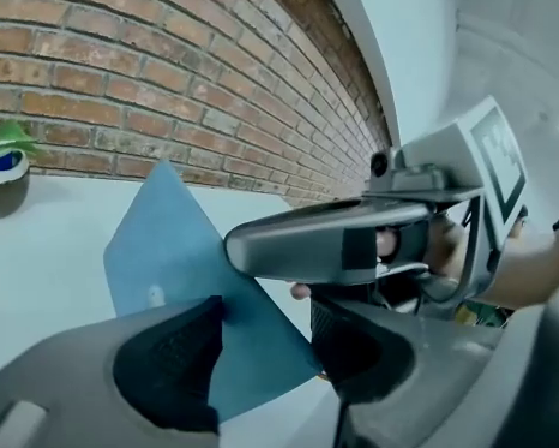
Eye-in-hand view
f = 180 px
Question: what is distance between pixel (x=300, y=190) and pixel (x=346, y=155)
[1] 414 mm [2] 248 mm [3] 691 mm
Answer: 1

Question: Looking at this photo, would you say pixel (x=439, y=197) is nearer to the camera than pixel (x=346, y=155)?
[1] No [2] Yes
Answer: 2

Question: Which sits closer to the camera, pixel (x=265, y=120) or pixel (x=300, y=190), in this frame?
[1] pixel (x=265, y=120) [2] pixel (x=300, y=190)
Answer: 1

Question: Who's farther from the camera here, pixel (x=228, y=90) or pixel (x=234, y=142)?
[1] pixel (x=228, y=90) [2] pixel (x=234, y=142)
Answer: 2

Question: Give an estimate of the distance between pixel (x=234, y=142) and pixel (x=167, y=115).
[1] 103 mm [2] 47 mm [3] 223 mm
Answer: 3

